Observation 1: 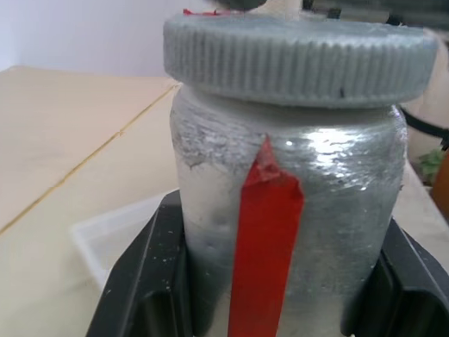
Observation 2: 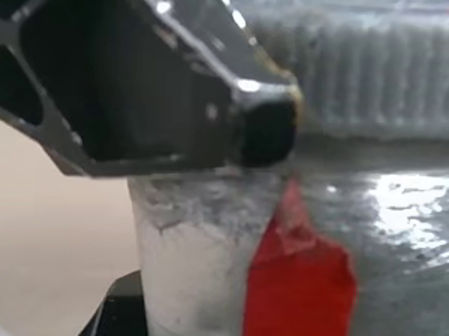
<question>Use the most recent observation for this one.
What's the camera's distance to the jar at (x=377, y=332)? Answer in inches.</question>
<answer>2.1 inches</answer>
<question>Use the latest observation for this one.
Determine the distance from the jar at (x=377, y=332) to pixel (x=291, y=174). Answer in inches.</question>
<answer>0.7 inches</answer>
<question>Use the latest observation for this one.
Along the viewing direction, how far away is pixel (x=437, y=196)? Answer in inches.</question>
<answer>2.1 inches</answer>
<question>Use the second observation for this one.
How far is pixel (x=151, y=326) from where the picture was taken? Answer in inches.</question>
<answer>2.5 inches</answer>
